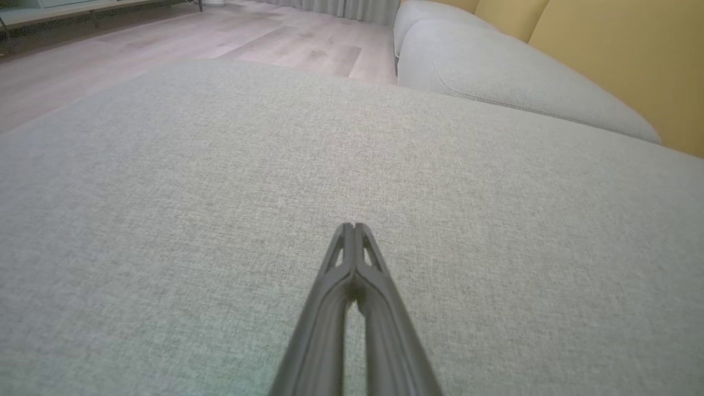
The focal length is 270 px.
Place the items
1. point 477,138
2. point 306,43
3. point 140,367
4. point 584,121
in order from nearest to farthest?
point 140,367 < point 477,138 < point 584,121 < point 306,43

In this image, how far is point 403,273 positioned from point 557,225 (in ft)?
0.412

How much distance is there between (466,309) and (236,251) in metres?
0.126

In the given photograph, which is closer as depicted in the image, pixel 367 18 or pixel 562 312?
pixel 562 312

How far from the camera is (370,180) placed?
0.196 m

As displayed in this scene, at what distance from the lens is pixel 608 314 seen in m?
0.146

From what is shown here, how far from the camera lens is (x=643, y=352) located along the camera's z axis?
0.134m

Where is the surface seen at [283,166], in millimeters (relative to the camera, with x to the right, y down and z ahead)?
(-50, -31, 195)

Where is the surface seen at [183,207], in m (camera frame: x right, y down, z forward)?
(-0.101, -0.002, 0.160)

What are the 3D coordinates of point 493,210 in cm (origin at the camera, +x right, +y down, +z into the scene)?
(9.9, 0.0, 18.9)

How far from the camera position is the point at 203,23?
6.305 feet

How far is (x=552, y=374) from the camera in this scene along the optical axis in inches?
4.86

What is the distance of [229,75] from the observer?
0.326 metres

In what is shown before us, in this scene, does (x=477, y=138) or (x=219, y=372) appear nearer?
(x=219, y=372)

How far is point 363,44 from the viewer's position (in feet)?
7.012

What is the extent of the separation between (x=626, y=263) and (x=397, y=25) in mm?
2197

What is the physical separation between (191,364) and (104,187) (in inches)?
5.16

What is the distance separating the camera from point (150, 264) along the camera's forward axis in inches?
5.29

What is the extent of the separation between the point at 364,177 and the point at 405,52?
1209 millimetres

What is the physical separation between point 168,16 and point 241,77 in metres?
2.465

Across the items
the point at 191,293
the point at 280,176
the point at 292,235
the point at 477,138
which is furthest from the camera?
the point at 477,138

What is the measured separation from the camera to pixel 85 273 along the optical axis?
127 mm

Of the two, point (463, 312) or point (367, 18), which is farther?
point (367, 18)
